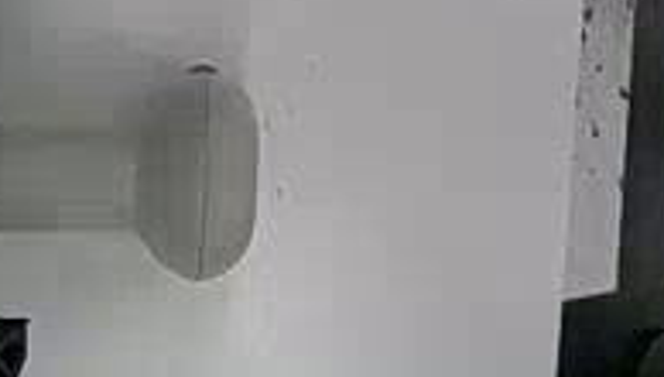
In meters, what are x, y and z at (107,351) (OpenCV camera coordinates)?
(-0.083, 0.060, 0.280)

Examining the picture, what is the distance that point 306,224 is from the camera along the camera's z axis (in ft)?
1.08

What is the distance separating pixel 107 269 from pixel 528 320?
261mm

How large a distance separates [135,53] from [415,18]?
14.7 centimetres

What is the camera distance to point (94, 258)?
270 millimetres

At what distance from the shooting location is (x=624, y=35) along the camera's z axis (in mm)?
1868

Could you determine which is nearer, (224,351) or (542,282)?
(224,351)

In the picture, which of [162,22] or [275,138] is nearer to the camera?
[162,22]

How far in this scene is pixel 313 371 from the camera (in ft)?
1.13

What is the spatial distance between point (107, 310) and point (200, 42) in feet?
0.35

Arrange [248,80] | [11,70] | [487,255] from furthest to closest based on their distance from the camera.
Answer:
[487,255]
[248,80]
[11,70]

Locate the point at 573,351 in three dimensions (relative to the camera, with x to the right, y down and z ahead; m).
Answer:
(0.579, 0.386, 1.867)

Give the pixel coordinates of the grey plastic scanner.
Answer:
(200,190)

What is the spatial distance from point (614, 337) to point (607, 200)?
1.199ft

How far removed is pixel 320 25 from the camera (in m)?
0.32

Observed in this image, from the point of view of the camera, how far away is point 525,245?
0.43 meters

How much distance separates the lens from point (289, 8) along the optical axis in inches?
12.15

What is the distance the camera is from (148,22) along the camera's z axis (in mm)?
269
